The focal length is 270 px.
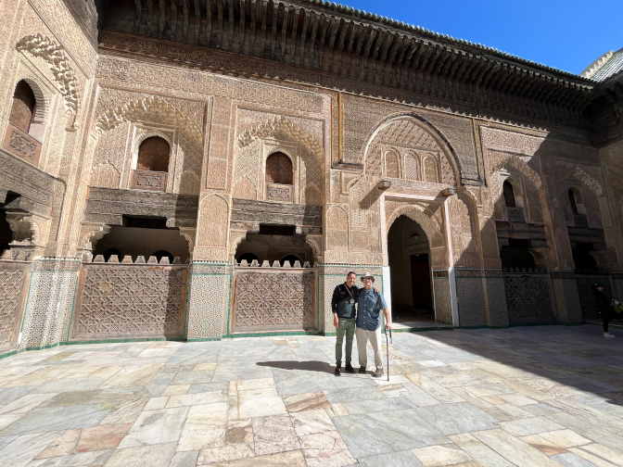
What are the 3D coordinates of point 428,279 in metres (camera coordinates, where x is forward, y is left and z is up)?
(8.80, -3.76, -1.47)

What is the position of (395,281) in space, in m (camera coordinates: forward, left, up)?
(10.64, -3.26, -1.85)

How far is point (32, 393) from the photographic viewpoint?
102 inches

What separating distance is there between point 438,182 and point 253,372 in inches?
247

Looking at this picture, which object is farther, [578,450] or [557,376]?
[557,376]

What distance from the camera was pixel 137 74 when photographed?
5.52 meters

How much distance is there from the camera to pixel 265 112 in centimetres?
606

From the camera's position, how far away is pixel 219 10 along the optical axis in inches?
227

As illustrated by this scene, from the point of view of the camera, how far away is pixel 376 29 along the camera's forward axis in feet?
20.9

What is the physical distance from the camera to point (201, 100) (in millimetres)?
5719

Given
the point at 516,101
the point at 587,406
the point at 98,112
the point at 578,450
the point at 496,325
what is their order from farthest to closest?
the point at 516,101 > the point at 496,325 > the point at 98,112 > the point at 587,406 > the point at 578,450

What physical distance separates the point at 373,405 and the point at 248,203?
4.34 metres

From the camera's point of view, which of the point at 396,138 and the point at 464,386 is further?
the point at 396,138

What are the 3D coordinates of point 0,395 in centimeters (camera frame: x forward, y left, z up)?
(255, 289, -150)

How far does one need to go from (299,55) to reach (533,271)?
818cm

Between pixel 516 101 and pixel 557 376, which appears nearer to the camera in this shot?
pixel 557 376

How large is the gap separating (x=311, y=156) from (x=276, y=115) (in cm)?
116

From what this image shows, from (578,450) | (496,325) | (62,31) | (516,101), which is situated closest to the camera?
(578,450)

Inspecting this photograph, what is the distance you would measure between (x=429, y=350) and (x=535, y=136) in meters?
7.62

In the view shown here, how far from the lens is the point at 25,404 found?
92.4 inches

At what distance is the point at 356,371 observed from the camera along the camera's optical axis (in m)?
3.21

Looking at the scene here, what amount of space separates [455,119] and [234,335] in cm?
765

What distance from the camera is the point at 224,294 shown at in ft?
16.8
